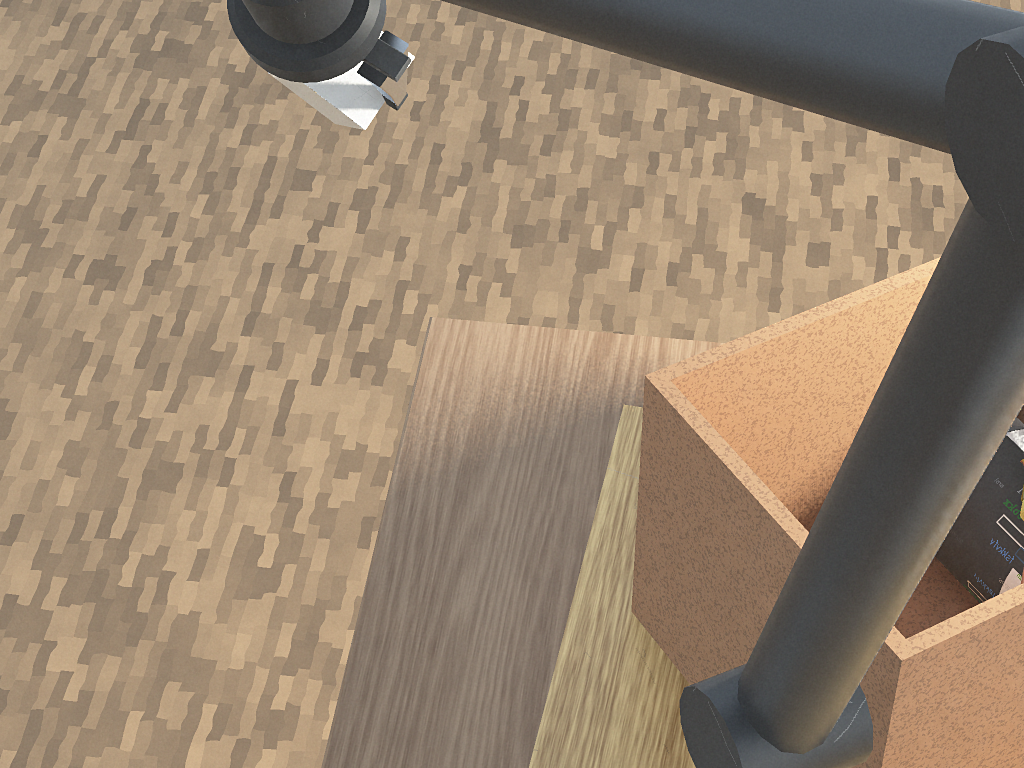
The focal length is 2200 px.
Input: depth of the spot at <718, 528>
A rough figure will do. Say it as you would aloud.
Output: one hundred three centimetres
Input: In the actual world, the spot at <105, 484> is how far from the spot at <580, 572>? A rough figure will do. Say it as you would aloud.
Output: one hundred six centimetres
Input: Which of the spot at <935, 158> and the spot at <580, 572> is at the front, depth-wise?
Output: the spot at <580, 572>
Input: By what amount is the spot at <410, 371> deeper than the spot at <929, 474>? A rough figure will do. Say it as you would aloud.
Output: one hundred sixty centimetres
